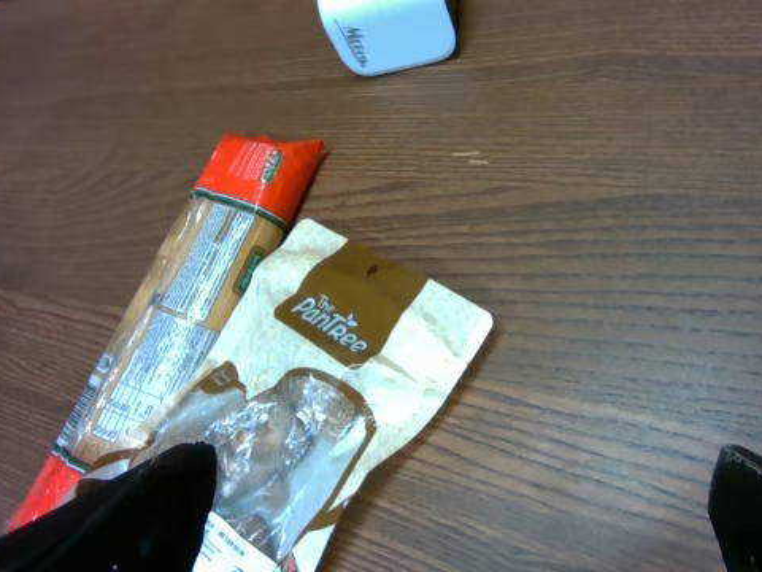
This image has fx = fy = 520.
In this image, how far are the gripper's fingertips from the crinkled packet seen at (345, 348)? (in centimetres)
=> approx 19.3 cm
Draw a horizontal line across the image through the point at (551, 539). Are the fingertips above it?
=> yes
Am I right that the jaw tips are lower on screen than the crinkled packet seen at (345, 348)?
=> yes
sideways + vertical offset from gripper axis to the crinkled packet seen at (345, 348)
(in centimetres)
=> 6.2 cm left, 7.6 cm down
